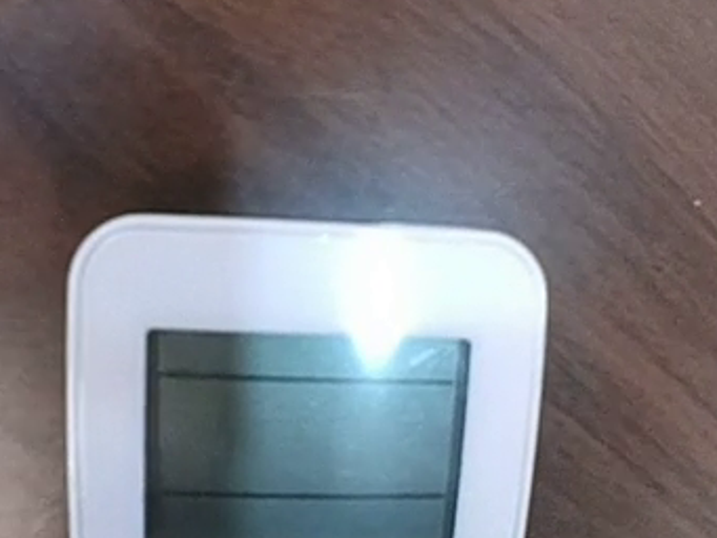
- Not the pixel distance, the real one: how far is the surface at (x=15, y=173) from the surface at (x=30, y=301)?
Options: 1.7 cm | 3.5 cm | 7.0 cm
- 1.7 cm
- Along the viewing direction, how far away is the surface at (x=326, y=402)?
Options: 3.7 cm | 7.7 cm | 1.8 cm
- 7.7 cm
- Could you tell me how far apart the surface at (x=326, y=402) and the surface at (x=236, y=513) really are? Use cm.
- 1.6 cm
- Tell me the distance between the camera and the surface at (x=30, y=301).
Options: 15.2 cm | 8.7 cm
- 8.7 cm
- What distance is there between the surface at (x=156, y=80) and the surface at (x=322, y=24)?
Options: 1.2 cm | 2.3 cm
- 2.3 cm
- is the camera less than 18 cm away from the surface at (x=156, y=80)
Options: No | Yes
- Yes
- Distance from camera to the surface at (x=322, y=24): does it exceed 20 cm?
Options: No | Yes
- No
